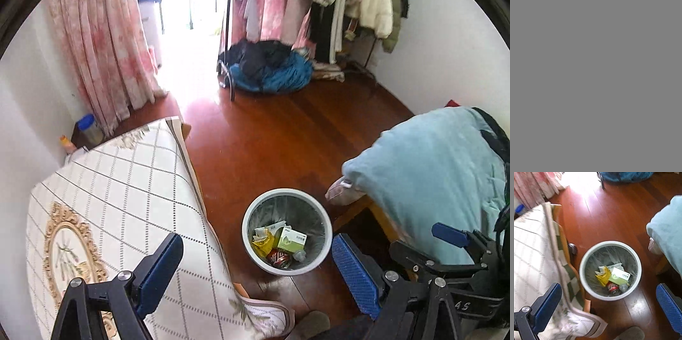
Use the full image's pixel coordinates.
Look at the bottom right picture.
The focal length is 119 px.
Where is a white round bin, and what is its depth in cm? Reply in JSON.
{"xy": [586, 258], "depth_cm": 50.9}
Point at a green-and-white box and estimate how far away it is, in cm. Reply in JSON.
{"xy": [620, 275], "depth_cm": 54.9}
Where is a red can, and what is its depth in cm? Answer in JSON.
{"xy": [612, 287], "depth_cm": 58.0}
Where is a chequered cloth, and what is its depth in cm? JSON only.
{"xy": [529, 251], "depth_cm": 36.5}
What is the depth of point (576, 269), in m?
0.792
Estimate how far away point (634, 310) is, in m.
0.623
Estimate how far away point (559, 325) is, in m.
0.271
